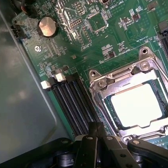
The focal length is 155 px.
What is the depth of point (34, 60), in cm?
18.4
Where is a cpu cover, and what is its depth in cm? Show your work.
Position in the image: (137, 105)
Opposite edges: (117, 115), (157, 100)
Span in pixels = sqrt((157 - 117)^2 + (115 - 100)^2) = 43 px
Actual span: about 4.3 cm
Distance from the camera = focal length * actual span / span in pixels = 155 * 4.3 / 43 = 15.5 cm
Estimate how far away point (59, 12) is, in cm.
16.0
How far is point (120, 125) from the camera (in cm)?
16.7
